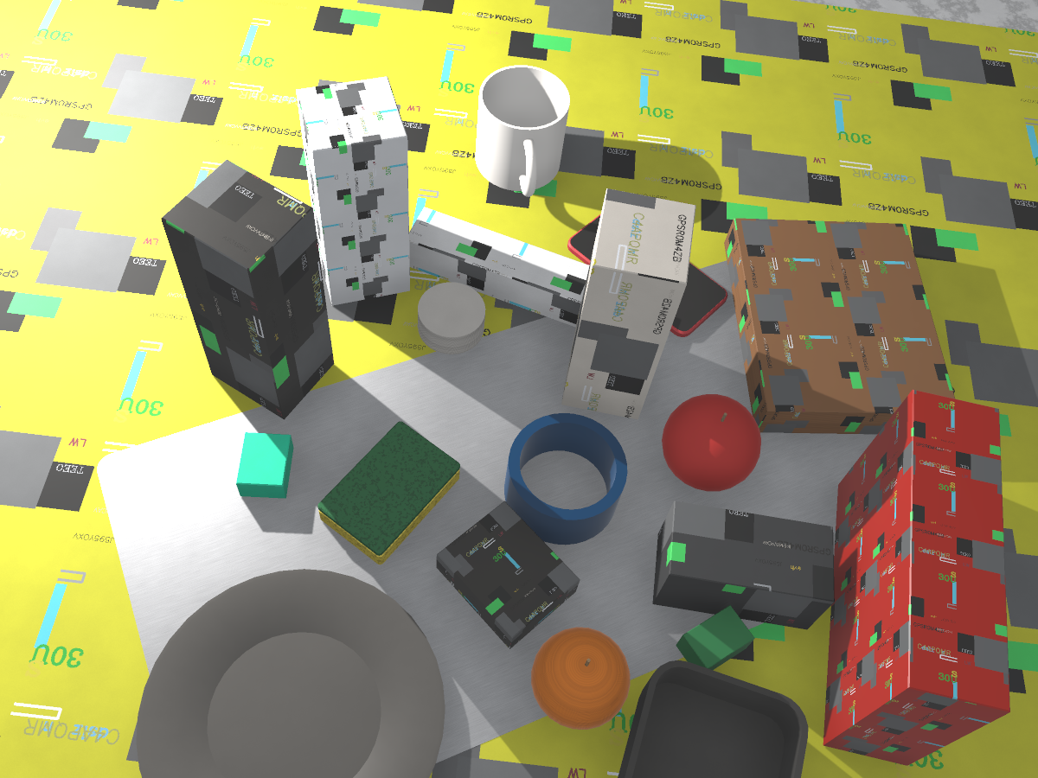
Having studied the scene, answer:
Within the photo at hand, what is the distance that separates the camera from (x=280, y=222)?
71.2cm

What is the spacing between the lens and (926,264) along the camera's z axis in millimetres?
1007

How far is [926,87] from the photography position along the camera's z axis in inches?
44.89

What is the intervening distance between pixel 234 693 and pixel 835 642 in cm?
44.6

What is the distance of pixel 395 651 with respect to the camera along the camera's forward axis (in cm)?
75.8

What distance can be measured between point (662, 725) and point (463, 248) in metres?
0.436

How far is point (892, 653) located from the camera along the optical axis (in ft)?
2.174

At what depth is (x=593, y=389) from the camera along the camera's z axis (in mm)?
861

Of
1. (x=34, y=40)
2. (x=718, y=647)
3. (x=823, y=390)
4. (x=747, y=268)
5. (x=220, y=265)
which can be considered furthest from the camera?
(x=34, y=40)

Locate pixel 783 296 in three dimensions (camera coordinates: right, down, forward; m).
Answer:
(0.236, -0.082, 0.923)

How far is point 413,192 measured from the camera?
100.3 centimetres

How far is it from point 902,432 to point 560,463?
0.271m

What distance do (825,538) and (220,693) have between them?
0.457 metres

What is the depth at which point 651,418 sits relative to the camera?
89.1 centimetres

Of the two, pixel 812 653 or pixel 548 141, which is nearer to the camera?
pixel 812 653

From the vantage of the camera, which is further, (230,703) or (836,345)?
(836,345)

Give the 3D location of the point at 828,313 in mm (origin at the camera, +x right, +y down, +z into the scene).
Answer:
(274, -67, 918)
